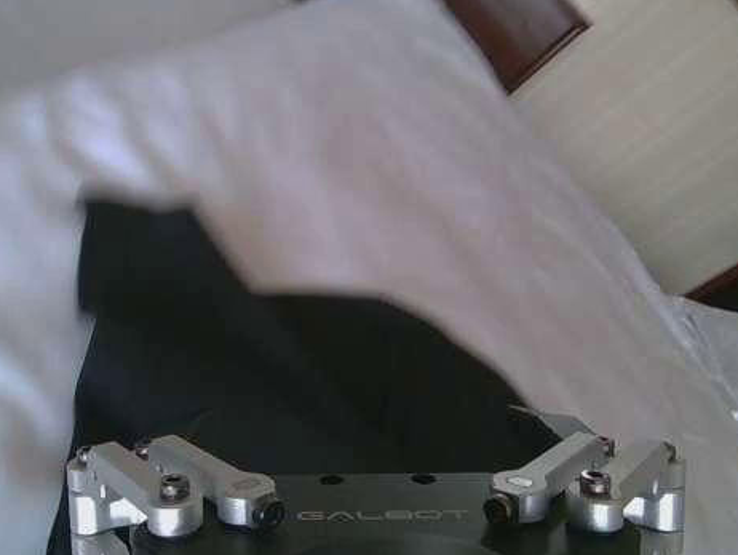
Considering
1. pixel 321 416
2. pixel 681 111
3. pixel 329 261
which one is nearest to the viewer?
pixel 321 416

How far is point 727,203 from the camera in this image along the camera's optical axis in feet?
10.783

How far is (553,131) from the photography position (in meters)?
3.285

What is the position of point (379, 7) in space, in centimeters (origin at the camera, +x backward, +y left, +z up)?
(-102.4, -1.7, 43.8)

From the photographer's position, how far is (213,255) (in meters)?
0.303

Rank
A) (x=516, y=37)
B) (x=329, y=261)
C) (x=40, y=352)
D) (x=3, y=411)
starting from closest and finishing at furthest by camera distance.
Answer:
(x=3, y=411), (x=40, y=352), (x=329, y=261), (x=516, y=37)

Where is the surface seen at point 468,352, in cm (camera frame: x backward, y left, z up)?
(-43.1, -6.7, -5.1)

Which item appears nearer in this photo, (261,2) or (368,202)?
(368,202)

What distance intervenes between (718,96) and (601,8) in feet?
2.296

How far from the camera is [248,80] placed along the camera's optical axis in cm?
45.7

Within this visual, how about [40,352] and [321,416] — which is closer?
[40,352]

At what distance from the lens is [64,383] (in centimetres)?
21.6

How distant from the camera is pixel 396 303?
41.0 centimetres

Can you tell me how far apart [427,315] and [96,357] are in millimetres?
241

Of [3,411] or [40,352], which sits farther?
[40,352]

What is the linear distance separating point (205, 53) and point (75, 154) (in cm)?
20.6

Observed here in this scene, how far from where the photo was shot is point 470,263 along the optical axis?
1.862 ft

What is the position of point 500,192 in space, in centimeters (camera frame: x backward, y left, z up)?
(-79.0, -16.2, 10.4)

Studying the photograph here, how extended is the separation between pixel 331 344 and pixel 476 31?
104.13 inches

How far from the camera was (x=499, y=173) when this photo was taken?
33.20 inches

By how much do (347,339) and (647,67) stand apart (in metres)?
3.210

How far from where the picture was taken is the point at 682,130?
3173 millimetres

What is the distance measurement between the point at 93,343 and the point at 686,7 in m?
3.356
